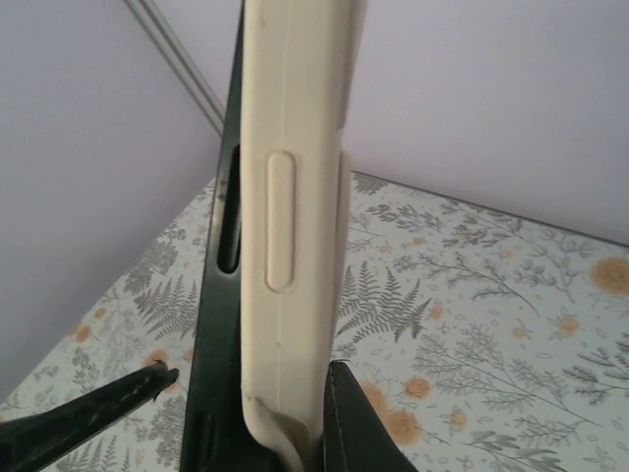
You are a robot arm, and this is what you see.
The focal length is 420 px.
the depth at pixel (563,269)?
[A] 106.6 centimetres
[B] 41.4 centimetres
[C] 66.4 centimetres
B

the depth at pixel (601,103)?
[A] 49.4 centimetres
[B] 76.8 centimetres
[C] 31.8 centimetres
C

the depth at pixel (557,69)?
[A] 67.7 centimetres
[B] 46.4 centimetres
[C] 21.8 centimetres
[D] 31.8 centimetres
D

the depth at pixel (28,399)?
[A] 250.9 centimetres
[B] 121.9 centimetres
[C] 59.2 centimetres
C

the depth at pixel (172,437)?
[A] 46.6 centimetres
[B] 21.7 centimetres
A

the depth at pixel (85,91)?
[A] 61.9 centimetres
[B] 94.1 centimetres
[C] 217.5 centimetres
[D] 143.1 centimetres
A

